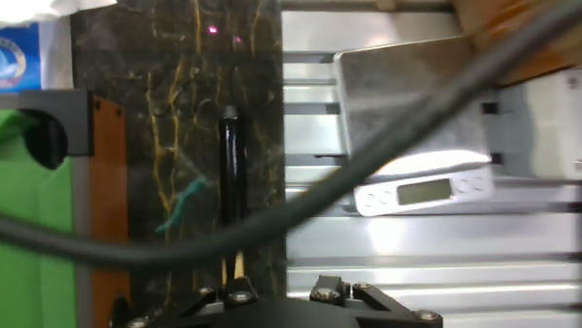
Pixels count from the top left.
Locate a white digital scale and estimate the distance from the camera (m).
Answer: (x=392, y=78), 0.327 metres
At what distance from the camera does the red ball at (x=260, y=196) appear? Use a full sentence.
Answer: I'd need a view that shows the red ball, and this one doesn't.
